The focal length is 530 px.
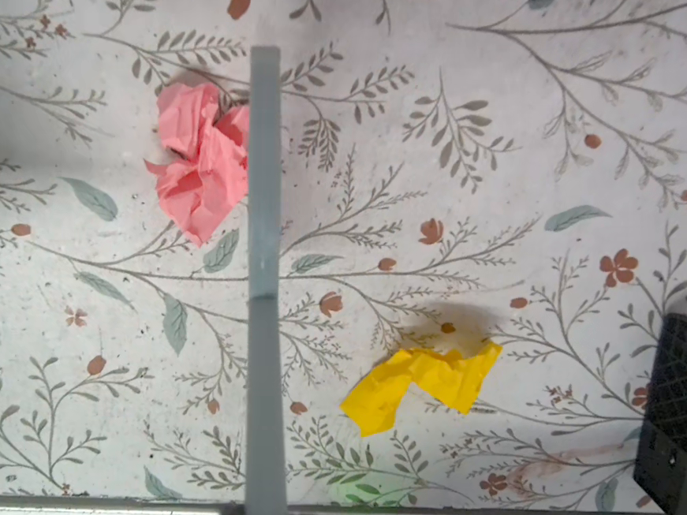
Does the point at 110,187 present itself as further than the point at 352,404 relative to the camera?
No

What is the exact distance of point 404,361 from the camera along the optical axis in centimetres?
25.9

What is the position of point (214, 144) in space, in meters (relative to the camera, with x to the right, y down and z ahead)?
(-0.055, -0.045, 0.216)

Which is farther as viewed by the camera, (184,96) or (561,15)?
(561,15)

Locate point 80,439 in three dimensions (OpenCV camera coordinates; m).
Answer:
(-0.136, 0.087, 0.257)

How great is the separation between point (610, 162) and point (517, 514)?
19.5cm

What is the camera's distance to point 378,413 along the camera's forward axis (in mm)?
272

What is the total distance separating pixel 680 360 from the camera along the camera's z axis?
11.42 inches

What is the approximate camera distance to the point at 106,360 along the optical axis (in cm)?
24.6

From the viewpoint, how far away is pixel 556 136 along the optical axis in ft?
0.830

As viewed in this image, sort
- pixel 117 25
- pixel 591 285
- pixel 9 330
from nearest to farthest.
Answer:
pixel 117 25 → pixel 9 330 → pixel 591 285

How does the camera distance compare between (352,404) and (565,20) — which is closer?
(565,20)

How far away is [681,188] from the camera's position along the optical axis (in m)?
0.274

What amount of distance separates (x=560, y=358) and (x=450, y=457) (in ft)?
0.250

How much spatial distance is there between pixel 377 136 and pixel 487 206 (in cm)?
6.2

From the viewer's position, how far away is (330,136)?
232mm

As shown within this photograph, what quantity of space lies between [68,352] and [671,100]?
29.8cm

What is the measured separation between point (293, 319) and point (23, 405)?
14.0 cm

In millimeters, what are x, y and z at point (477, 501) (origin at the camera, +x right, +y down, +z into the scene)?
(73, 130, 318)

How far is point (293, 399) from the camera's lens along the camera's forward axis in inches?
10.76

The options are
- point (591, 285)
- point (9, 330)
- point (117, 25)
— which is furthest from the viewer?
point (591, 285)

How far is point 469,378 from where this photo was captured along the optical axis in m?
0.257

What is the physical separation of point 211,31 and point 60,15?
0.060 metres
